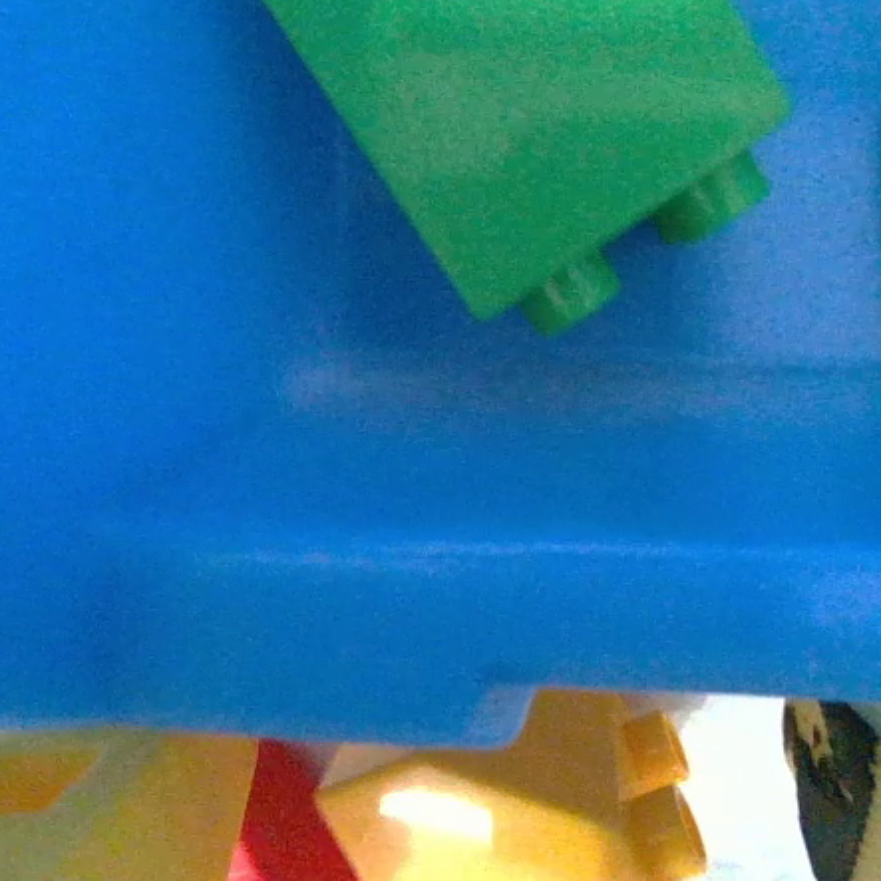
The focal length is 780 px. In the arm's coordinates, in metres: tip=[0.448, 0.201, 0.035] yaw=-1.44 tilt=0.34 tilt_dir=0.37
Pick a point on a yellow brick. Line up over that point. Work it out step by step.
Yellow brick: at (506, 802)
Going straight down, the gripper lands at: (518, 701)
Gap right in the image: about -0.001 m
Gap up in the image: about -0.004 m
Image right, in the arm's axes = (cos(yaw), sin(yaw)) = (cos(-1.44), sin(-1.44)) = (0.130, -0.991)
Image up, in the arm's axes = (-sin(yaw), cos(yaw)) = (0.991, 0.130)
Move = gap right * image right + gap up * image up = -0.001 * (0.130, -0.991) + (-0.004) * (0.991, 0.130) = (-0.004, 0.000) m
New position = tip + move = (0.448, 0.201) + (-0.004, 0.000) = (0.444, 0.201) m
Length of the move = sqrt((-0.004)^2 + 0.000^2) = 0.004 m
Lined up before the move (within 0.02 m)? 0.004 < 0.02, so yes
